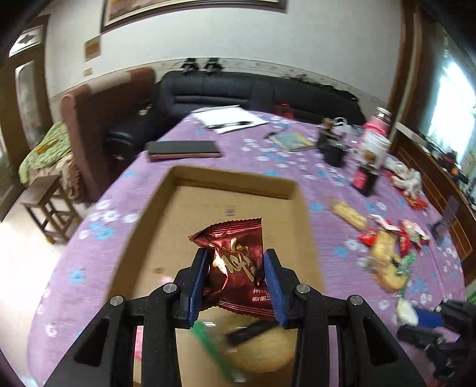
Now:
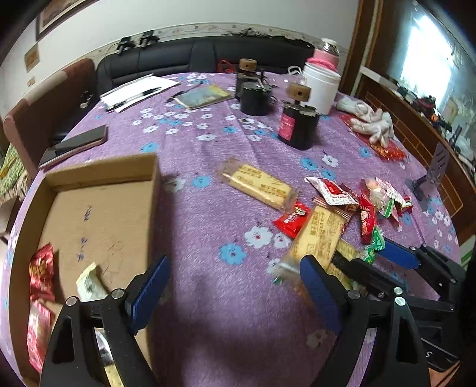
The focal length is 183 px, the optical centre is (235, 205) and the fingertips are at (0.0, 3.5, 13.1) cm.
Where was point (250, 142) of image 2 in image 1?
[337, 186]
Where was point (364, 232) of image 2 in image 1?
[403, 249]
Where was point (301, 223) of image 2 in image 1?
[374, 238]
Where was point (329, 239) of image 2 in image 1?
[388, 247]
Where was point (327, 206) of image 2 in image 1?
[385, 230]
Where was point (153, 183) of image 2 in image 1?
[298, 201]
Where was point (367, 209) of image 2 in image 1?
[404, 235]
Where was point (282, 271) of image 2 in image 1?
[369, 261]
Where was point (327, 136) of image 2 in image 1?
[380, 188]
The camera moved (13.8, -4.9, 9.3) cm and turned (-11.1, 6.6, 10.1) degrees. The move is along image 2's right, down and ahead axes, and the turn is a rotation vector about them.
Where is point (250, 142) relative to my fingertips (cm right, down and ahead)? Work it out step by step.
Match in image 1: (337, 186)
Lens distortion: too large to triangulate
Estimated depth ≈ 25.3 cm
Right of the camera ≈ 2.3 cm
Down from the camera ≈ -9.1 cm
From the fingertips = (right, down, depth) − fingertips = (2.3, -9.1, 25.3) − (0.0, 3.5, 13.1) = (2.3, -12.6, 12.2) cm
Would the fingertips close on that exact spot? no
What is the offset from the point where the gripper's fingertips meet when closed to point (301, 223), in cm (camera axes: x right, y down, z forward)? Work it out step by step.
Match in image 1: (374, 238)
Lens distortion: too large to triangulate
Estimated depth ≈ 16.9 cm
Right of the camera ≈ 6.4 cm
Down from the camera ≈ 1.8 cm
From the fingertips = (right, down, depth) − fingertips = (6.4, 1.8, 16.9) − (0.0, 3.5, 13.1) = (6.4, -1.7, 3.8) cm
Would the fingertips close on that exact spot? no
